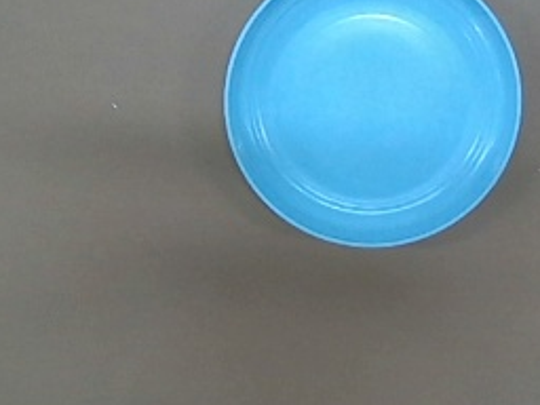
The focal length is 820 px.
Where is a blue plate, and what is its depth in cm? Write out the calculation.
Position in the image: (374, 98)
Edge pixels: (224, 102), (522, 102)
Size in pixels = 522 - 224 = 298 px
Physical size ≈ 19.8 cm
Depth = focal length * physical size / size in pixels = 820 * 19.8 / 298 = 54.5 cm
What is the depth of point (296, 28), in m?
0.55
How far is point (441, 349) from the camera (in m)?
0.60
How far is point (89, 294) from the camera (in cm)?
60.4
